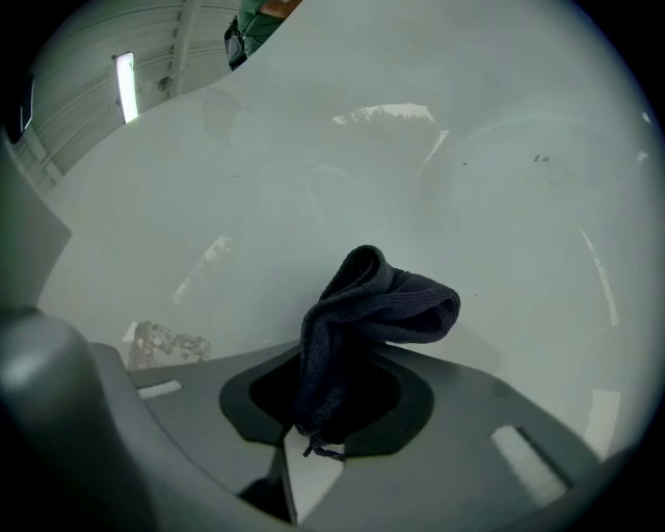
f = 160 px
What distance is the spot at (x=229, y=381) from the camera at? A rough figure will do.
5 centimetres
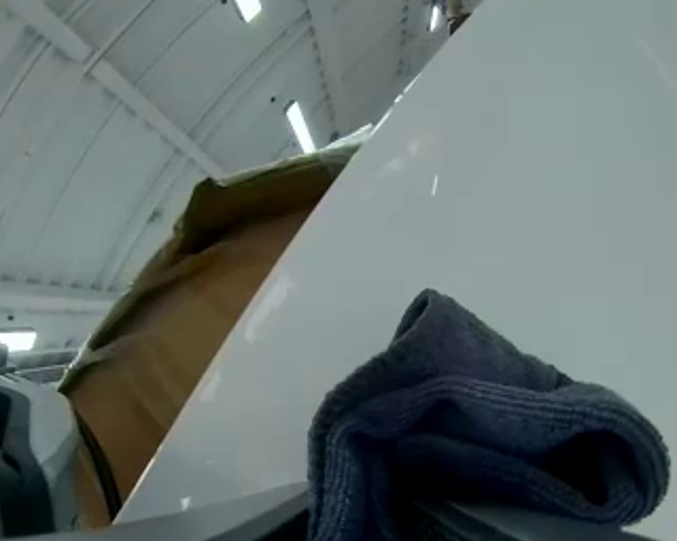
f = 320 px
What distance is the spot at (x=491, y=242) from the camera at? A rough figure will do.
14 centimetres
